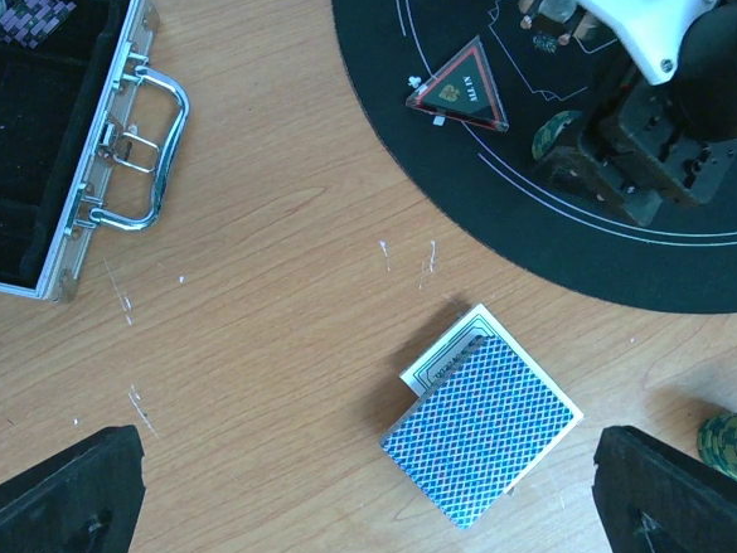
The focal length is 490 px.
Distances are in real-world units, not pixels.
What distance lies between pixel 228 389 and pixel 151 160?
156 millimetres

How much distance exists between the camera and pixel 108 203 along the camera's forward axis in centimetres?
31.3

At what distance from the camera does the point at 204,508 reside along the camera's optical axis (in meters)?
0.286

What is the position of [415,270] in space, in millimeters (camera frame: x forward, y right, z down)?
(314, 30, -4)

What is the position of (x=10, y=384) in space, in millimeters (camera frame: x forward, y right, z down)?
(293, -216, 66)

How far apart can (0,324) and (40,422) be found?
66mm

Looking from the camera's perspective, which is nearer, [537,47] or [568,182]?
[568,182]

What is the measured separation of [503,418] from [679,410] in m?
0.128

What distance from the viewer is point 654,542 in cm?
7.9

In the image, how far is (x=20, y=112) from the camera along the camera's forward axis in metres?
0.312

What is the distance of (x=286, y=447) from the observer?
0.293 metres

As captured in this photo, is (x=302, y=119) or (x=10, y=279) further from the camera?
(x=302, y=119)

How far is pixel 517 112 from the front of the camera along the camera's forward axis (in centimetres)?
33.3

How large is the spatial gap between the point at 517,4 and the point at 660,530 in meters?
0.360

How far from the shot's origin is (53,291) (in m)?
0.279

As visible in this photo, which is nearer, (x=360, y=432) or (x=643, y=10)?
(x=643, y=10)

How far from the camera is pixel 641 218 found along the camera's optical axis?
10.12 inches

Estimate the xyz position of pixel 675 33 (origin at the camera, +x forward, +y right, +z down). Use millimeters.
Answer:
(207, 129, -102)

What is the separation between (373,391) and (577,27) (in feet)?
0.720

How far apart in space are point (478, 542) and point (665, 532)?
0.242 metres

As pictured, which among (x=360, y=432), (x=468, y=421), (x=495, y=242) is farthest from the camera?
(x=495, y=242)

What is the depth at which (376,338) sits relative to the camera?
306 mm

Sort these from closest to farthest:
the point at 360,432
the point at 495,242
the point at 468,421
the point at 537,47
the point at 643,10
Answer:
the point at 643,10 < the point at 468,421 < the point at 360,432 < the point at 495,242 < the point at 537,47
